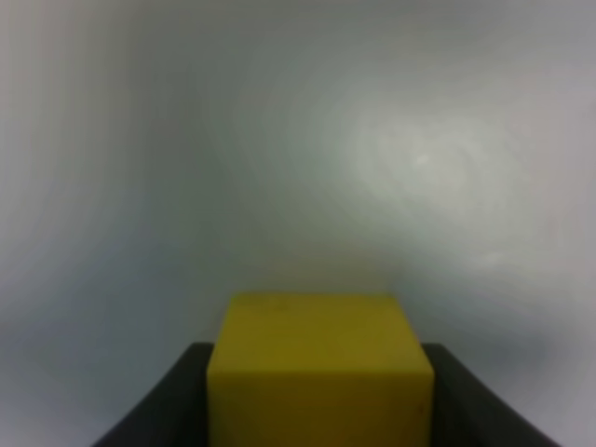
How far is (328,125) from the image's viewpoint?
0.433 feet

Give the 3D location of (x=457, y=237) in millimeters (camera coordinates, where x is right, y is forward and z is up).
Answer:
(39, 138, -4)

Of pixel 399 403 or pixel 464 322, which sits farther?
pixel 464 322

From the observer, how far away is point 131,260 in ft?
0.468

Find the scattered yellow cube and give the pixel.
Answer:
(318, 373)

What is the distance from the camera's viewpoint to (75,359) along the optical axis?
15.1 centimetres

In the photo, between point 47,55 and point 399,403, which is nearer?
point 399,403

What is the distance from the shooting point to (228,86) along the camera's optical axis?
0.131m

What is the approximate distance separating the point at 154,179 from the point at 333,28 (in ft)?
0.180

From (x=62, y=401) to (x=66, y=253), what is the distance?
1.66 inches

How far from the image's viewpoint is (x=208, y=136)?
0.439ft

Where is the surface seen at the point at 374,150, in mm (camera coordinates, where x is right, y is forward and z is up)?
(18, 133, 16)

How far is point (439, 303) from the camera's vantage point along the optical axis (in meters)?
0.144

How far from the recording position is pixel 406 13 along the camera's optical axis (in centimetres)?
12.5

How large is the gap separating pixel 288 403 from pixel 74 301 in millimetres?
71

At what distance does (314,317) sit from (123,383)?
5.9 cm

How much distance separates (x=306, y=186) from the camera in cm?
13.6
